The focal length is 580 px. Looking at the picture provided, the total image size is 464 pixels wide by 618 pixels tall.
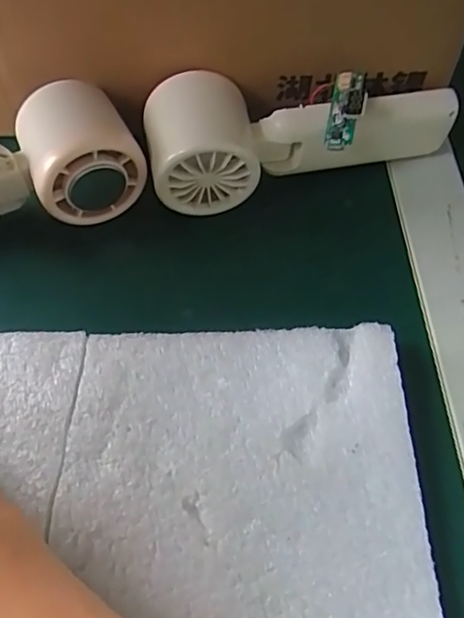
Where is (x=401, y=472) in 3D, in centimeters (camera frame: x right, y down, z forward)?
(6.8, 6.5, 23.5)

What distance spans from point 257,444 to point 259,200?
0.465 feet

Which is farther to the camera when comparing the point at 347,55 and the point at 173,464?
the point at 347,55

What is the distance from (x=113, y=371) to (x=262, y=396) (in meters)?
0.07

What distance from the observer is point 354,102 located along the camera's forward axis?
0.28 meters

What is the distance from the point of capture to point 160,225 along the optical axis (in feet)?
1.02

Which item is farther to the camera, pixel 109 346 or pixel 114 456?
pixel 109 346

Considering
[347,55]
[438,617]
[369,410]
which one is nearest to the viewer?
[438,617]

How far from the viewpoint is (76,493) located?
231 millimetres

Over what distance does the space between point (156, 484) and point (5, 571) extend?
84 mm

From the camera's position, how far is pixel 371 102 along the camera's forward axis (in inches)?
11.70

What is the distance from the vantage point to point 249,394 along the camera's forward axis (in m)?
0.25

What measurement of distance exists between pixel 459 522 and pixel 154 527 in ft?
0.40

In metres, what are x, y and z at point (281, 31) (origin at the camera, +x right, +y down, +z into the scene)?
(0.026, -0.148, 0.302)

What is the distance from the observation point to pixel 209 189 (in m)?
0.30

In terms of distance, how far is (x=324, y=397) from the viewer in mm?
250

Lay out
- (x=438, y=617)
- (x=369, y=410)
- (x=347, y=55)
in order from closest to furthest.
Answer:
(x=438, y=617) → (x=369, y=410) → (x=347, y=55)

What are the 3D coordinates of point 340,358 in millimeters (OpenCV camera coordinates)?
(48, 22, 259)

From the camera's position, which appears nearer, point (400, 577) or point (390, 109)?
point (400, 577)

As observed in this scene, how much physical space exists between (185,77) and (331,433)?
7.52 inches

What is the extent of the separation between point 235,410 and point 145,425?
0.127 feet

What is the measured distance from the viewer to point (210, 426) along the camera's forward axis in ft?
0.81

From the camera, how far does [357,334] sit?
263 millimetres
